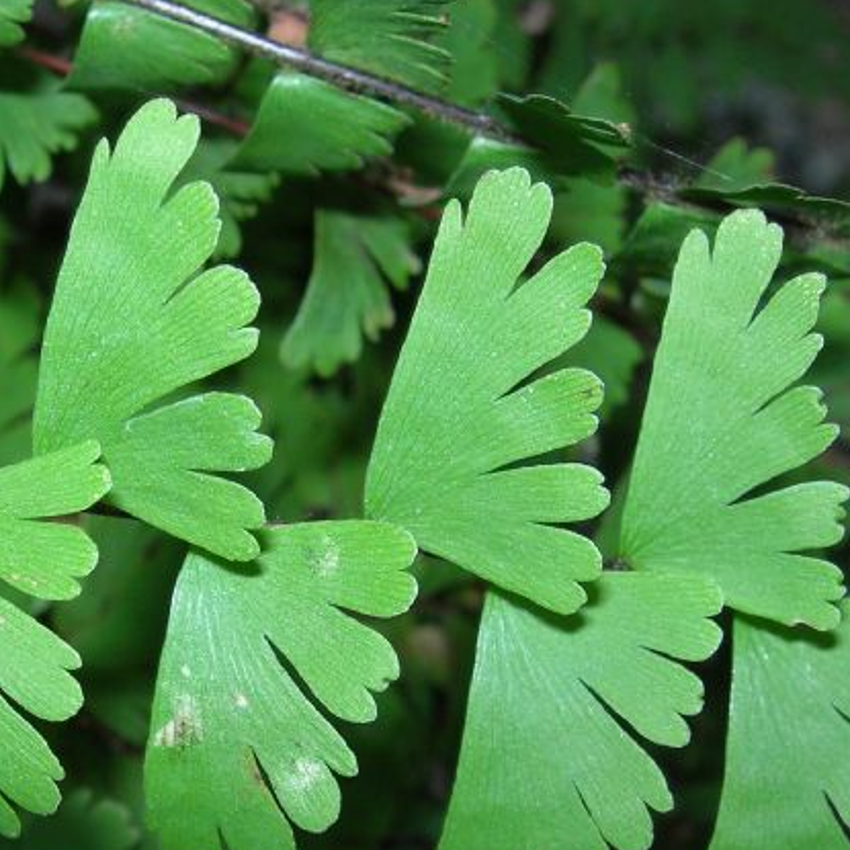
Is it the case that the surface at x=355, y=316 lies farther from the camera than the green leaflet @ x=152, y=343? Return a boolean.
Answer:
True
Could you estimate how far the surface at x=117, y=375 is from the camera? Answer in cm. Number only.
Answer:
11.4
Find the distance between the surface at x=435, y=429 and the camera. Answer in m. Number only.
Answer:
0.117
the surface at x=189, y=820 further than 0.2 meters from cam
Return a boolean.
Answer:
False
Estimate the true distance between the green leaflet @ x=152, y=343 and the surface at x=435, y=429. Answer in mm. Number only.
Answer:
16
